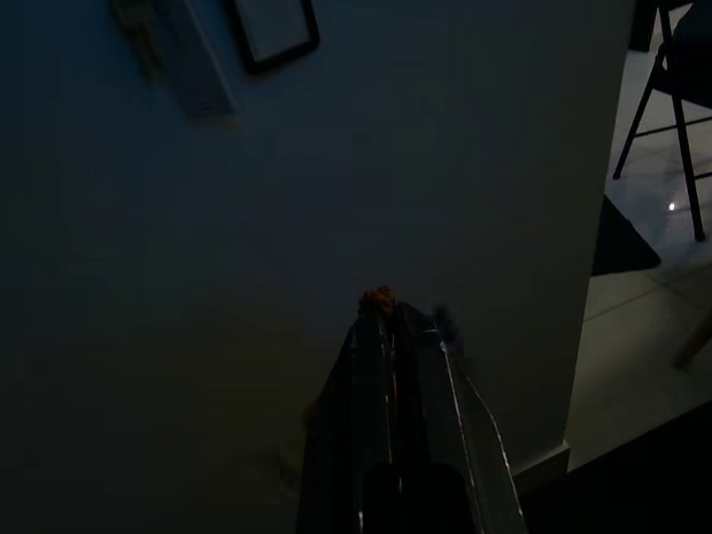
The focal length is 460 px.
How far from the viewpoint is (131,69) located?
0.306 metres

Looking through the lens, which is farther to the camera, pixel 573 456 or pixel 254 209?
pixel 573 456

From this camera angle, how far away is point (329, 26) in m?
0.335

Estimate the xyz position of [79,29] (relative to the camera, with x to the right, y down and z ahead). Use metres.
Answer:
(-0.169, -0.146, 0.285)

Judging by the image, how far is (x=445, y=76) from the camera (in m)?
0.399

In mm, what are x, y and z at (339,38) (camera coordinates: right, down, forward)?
(-12, -168, 344)

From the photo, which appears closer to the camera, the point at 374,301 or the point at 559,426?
the point at 374,301

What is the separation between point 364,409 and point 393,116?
36.0 centimetres

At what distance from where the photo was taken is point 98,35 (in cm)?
29.0

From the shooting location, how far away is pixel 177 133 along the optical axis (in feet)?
1.115

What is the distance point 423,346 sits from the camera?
8.5 cm

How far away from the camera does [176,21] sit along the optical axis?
28.4 centimetres

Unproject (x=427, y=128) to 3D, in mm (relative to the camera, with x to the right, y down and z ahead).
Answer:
(65, -125, 421)

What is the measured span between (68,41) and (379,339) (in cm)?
30.8

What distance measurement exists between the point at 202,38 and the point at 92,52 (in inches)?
2.81

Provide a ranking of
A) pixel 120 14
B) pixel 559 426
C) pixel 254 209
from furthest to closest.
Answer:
pixel 559 426 > pixel 254 209 > pixel 120 14

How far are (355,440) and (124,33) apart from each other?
31.9 centimetres

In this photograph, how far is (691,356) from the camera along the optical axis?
1.059 meters

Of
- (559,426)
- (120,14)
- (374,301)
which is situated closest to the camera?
(374,301)

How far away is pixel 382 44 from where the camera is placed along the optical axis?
36.1 cm

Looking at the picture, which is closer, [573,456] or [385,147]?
[385,147]

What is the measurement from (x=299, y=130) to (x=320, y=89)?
36mm

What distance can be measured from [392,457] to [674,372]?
48.82 inches
